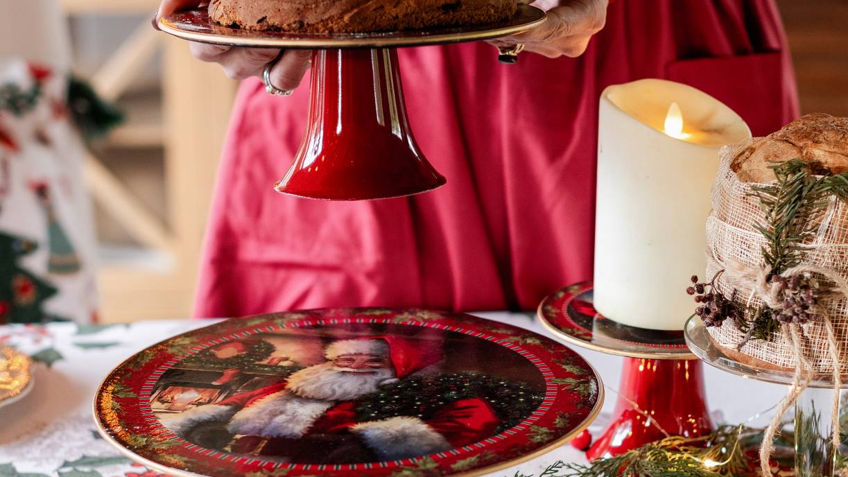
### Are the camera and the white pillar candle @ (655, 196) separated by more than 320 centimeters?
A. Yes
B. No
B.

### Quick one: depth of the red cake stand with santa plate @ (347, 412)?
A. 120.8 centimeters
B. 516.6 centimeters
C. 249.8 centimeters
A.

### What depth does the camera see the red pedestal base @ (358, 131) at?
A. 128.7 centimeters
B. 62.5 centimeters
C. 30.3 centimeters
A.

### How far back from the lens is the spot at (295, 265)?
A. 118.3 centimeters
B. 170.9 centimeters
B.

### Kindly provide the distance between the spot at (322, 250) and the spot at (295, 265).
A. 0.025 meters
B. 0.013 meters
A.

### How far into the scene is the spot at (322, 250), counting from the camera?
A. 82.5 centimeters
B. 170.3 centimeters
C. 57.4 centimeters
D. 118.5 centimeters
B.

